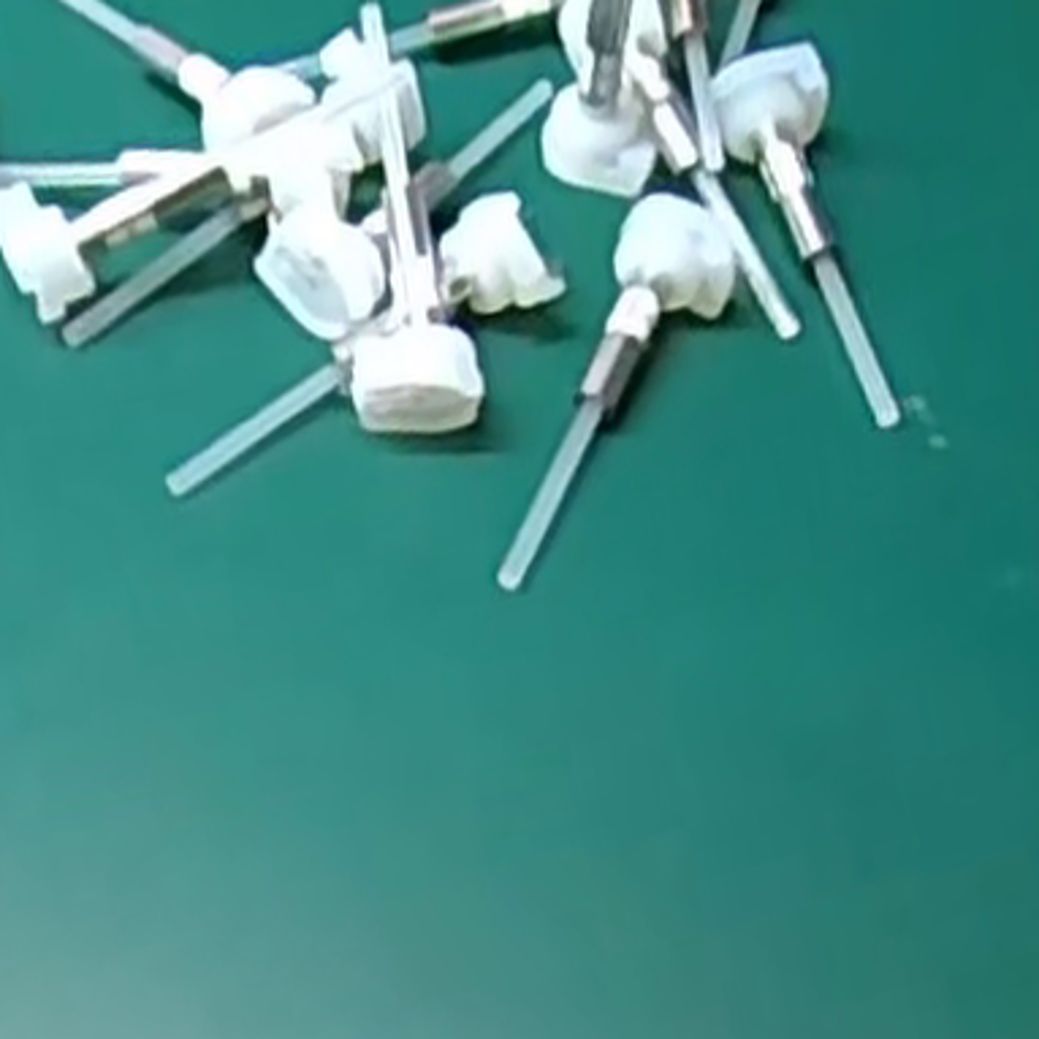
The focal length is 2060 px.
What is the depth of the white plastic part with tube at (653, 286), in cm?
30.1
